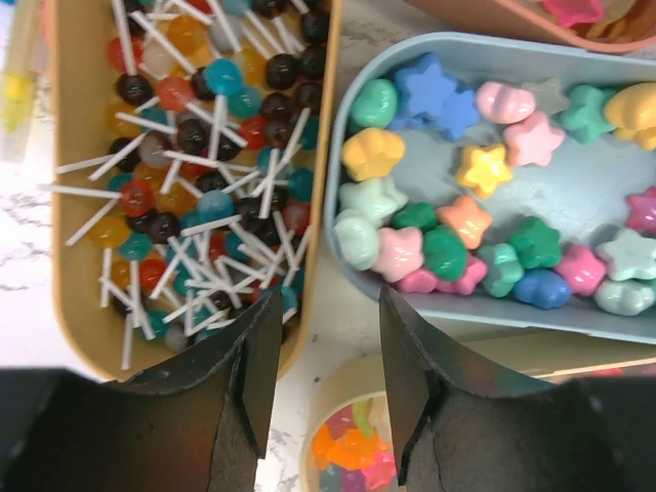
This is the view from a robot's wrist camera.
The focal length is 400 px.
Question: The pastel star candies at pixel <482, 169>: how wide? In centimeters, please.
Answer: about 2.2 centimeters

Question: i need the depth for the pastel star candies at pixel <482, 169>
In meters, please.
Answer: about 0.167 meters

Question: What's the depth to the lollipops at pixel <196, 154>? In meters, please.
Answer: about 0.163 meters

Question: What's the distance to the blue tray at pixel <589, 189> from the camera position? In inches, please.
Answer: about 7.1 inches

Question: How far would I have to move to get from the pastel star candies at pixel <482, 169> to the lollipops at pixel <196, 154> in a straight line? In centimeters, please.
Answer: about 11.8 centimeters

